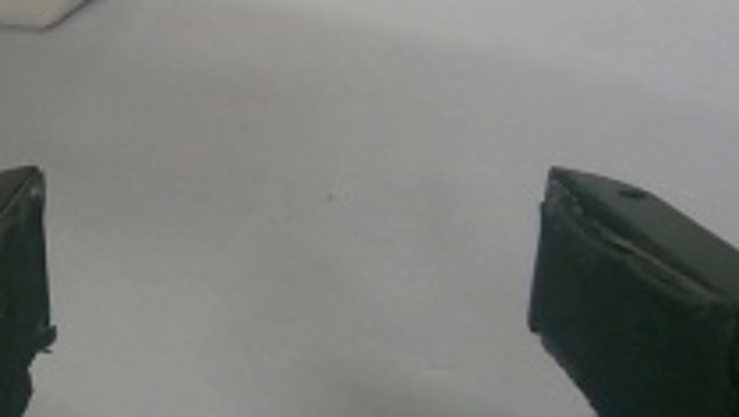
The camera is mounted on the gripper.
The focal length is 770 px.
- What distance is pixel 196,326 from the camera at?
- It's roughly 14.0 centimeters from the lens.
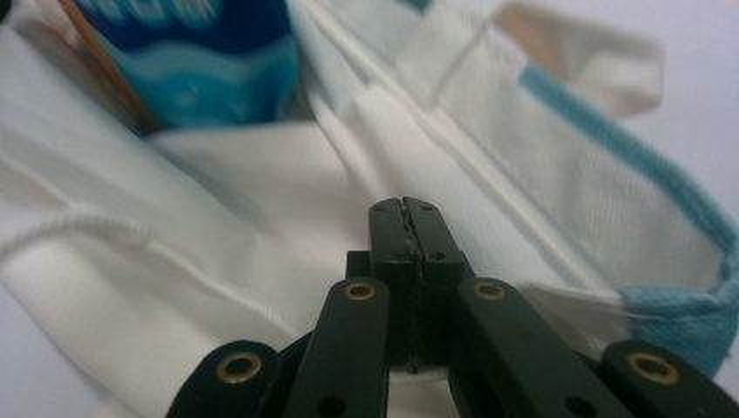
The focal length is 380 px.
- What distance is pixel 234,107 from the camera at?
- It's roughly 14.2 centimeters from the lens.
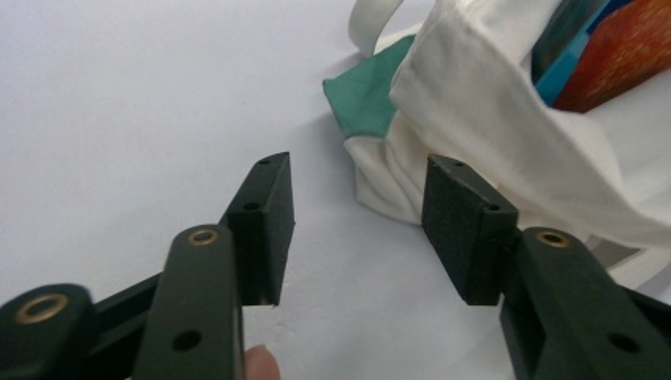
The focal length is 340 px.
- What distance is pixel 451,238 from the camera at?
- It's roughly 9.1 centimeters from the lens.
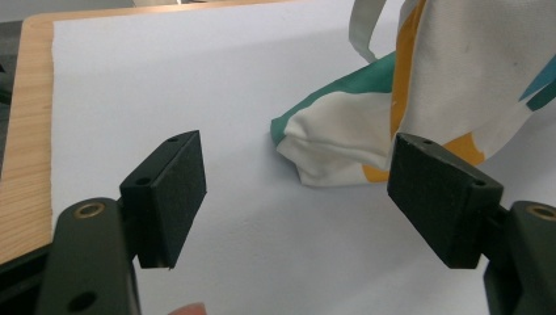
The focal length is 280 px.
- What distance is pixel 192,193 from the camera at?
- It's roughly 9.6 centimeters from the lens.
